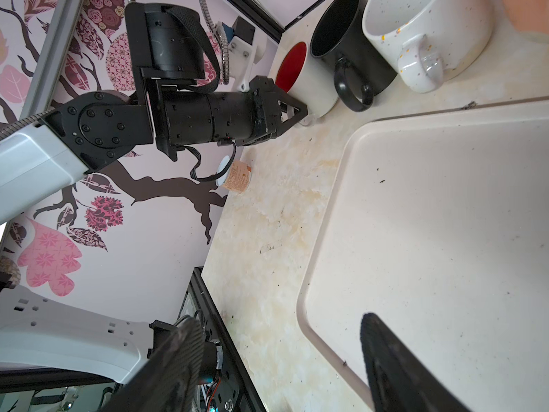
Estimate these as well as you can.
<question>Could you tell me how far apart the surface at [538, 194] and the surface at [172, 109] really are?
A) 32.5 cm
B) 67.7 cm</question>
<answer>A) 32.5 cm</answer>
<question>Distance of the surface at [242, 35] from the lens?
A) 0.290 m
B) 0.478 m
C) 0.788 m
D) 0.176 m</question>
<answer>A) 0.290 m</answer>
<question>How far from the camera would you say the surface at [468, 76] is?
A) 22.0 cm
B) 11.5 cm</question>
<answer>A) 22.0 cm</answer>
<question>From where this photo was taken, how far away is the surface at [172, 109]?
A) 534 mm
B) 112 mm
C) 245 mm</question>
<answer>C) 245 mm</answer>
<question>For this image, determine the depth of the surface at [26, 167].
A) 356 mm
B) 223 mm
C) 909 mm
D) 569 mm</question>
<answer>B) 223 mm</answer>
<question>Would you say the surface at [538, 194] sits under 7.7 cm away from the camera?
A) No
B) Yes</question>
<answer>A) No</answer>
